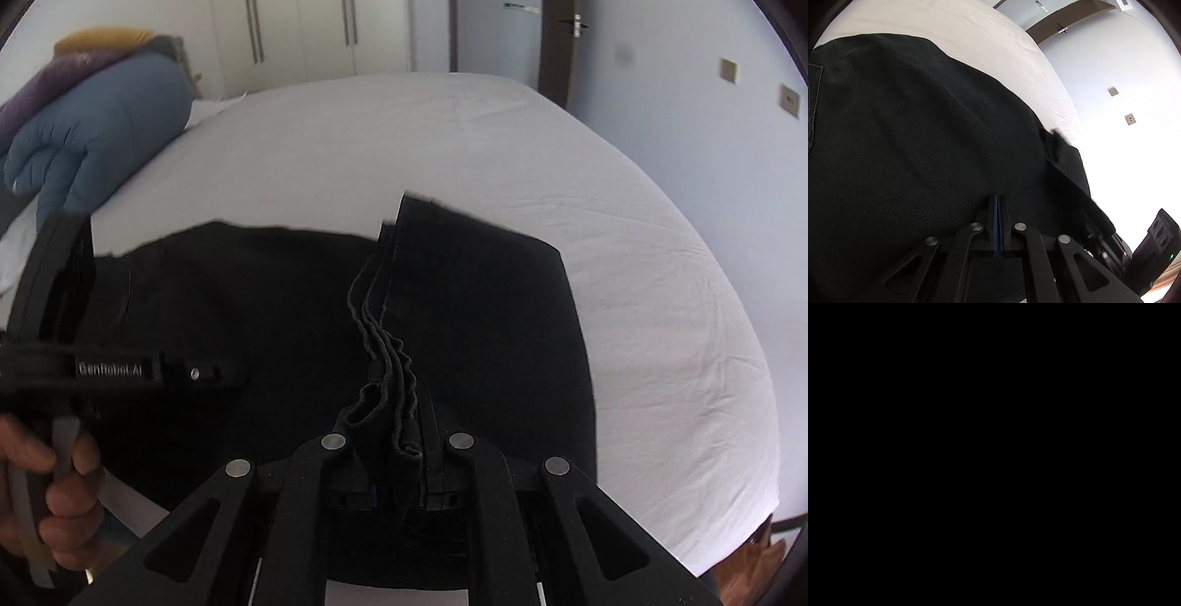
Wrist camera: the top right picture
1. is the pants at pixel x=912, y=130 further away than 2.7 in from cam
Yep
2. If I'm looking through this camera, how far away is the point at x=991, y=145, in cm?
13.0 cm
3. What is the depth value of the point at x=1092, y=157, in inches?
17.5 in
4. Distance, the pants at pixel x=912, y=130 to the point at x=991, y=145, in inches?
2.7 in
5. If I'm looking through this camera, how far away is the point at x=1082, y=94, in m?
1.193 m
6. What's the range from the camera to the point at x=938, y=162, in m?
0.097 m
